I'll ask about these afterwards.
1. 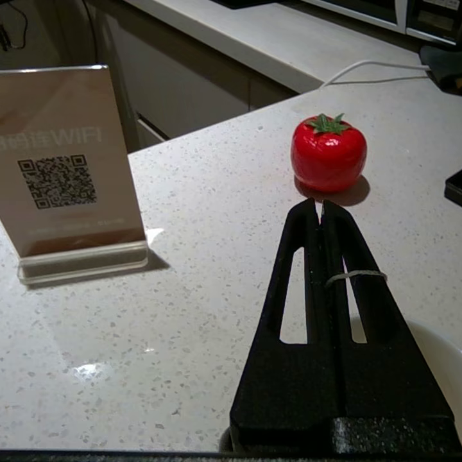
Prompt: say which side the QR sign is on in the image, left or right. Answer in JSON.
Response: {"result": "left"}

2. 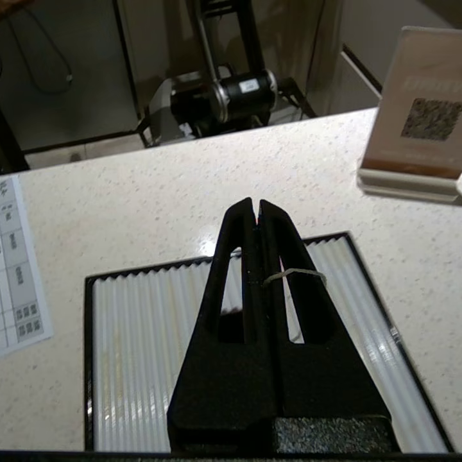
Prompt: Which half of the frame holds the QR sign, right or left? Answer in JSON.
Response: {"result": "right"}

